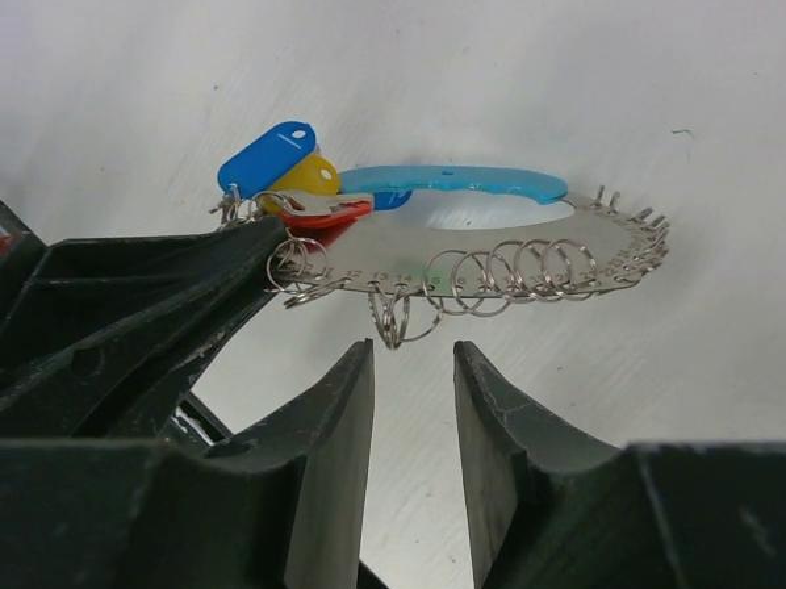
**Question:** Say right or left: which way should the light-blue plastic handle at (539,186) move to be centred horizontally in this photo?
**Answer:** left

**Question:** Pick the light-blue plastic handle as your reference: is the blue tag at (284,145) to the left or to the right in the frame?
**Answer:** left

